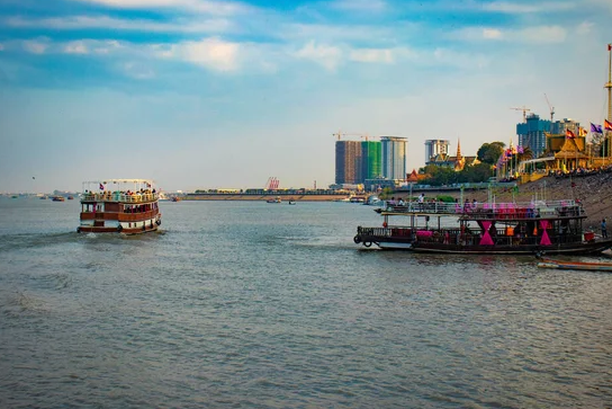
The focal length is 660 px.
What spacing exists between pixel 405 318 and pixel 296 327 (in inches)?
235

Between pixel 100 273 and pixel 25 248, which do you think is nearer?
pixel 100 273

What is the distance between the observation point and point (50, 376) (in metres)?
24.4

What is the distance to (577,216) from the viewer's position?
196ft

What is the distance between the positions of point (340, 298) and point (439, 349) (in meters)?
13.0

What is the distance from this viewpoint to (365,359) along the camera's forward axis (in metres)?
26.3

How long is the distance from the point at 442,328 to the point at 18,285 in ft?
95.5

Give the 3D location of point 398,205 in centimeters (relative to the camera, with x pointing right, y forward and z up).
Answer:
(941, 6680, -12)

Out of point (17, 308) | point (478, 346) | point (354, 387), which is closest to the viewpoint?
point (354, 387)

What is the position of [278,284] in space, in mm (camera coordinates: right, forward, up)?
(-1932, 46220, -5611)

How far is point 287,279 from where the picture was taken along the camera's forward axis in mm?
48345

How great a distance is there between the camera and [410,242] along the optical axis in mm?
64023

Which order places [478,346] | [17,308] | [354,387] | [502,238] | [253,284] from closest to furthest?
1. [354,387]
2. [478,346]
3. [17,308]
4. [253,284]
5. [502,238]

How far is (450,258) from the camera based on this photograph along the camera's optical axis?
2342 inches

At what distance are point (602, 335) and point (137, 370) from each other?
2057 centimetres

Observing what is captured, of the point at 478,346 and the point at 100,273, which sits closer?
the point at 478,346

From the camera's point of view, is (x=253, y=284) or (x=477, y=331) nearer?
(x=477, y=331)

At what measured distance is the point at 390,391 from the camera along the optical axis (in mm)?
22784

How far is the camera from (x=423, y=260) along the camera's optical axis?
5820 cm

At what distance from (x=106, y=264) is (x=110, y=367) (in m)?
34.0

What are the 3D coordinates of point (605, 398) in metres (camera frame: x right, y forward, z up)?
(10.01, 21.94, -6.46)

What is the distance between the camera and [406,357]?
26690 millimetres

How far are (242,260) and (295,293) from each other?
20495 mm
